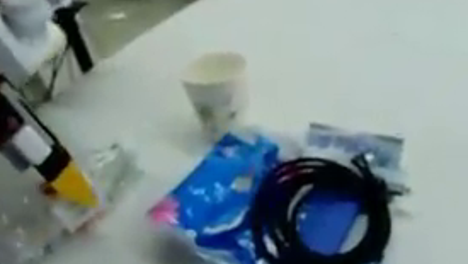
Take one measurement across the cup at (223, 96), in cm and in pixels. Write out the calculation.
Real size ~ 6.0 cm
Edges: (188, 96), (245, 96)
Size in the image = 245 - 188 = 57 px
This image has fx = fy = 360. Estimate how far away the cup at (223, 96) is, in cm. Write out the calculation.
Depth = focal length * real size / size in the image = 360 * 6.0 / 57 = 37.9 cm
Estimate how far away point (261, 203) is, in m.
0.28
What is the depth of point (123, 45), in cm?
260.5
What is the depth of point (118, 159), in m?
0.36
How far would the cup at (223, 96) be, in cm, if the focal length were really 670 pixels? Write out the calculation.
Depth = focal length * real size / size in the image = 670 * 6.0 / 57 = 70.5 cm
